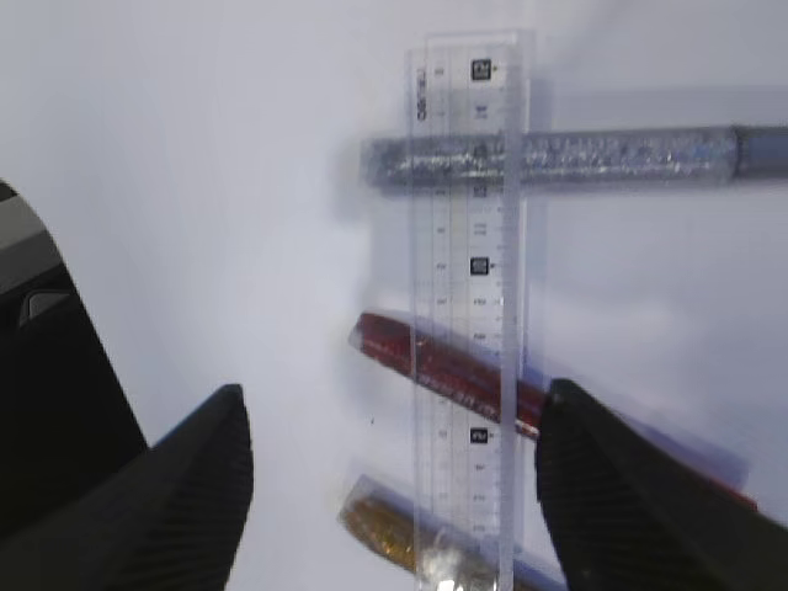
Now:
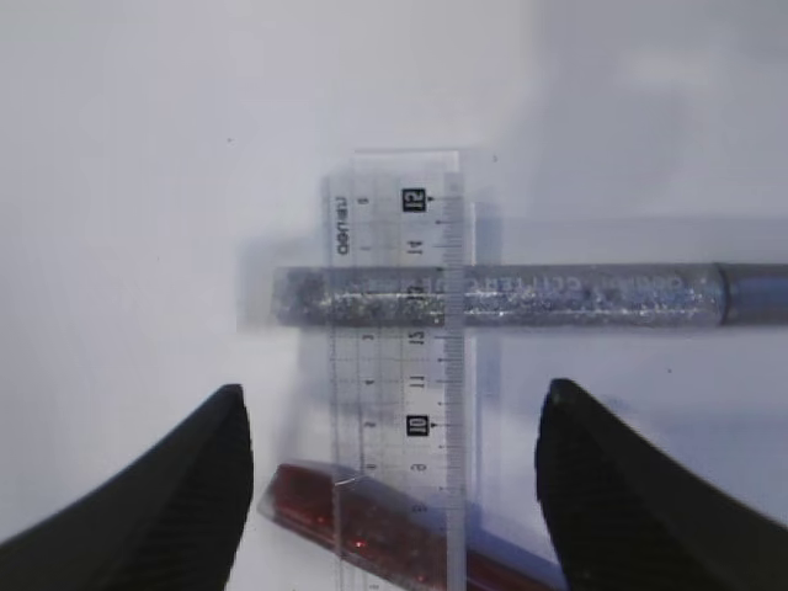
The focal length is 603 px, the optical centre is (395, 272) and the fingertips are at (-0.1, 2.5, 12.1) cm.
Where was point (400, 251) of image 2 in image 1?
[469, 116]
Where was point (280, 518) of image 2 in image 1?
[365, 349]
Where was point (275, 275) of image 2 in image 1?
[362, 145]
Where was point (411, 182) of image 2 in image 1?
[480, 54]
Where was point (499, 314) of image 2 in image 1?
[549, 171]
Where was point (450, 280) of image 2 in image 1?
[509, 140]
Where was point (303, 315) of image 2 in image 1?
[386, 178]
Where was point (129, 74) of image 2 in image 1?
out of view
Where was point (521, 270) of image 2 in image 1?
[568, 134]
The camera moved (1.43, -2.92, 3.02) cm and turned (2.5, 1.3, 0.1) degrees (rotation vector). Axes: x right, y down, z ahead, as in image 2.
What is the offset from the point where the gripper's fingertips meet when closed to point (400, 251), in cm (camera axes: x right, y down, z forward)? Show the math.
Match in image 1: (469, 116)
Lens distortion: small
Corrected for the turn = (469, 116) rotated by (-2.5, -1.3, -0.1) degrees = (454, 144)
Shift in y = 144 - 251 = -107 px
Pixels from centre = 144 - 272 = -128 px
Depth = (focal length × move down - pixels from centre × move ahead) / shift = (603 × (-2.92) - (-128) × 3.02) / (-107) = (-1760.76 - (-386.56)) / (-107) = -1374.2 / (-107) = 12.8 cm
Right of the camera = (x - centre x) × depth / focal length = (400 - 395) × 12.8 / 603 = 0.1 cm
Down from the camera = (y - centre y) × depth / focal length = (251 - 272) × 12.8 / 603 = -0.4 cm
From the fingertips = (right, down, depth) - fingertips = (0.1, -0.4, 12.8) - (-0.1, 2.5, 12.1) = (0.2, -2.9, 0.7) cm
Would the fingertips close on that exact spot? no
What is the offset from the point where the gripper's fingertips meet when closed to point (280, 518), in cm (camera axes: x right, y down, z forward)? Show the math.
Match in image 1: (365, 349)
Lens distortion: small
Corrected for the turn = (365, 349) rotated by (-2.5, -1.3, -0.1) degrees = (351, 376)
Shift in y = 376 - 518 = -142 px
Pixels from centre = 376 - 272 = 104 px
Depth = (focal length × move down - pixels from centre × move ahead) / shift = (603 × (-2.92) - 104 × 3.02) / (-142) = (-1760.76 - 314.08) / (-142) = -2074.84 / (-142) = 14.6 cm
Right of the camera = (x - centre x) × depth / focal length = (280 - 395) × 14.6 / 603 = -2.8 cm
Down from the camera = (y - centre y) × depth / focal length = (518 - 272) × 14.6 / 603 = 6.0 cm
From the fingertips = (right, down, depth) - fingertips = (-2.8, 6.0, 14.6) - (-0.1, 2.5, 12.1) = (-2.7, 3.5, 2.5) cm
Would the fingertips close on that exact spot? no
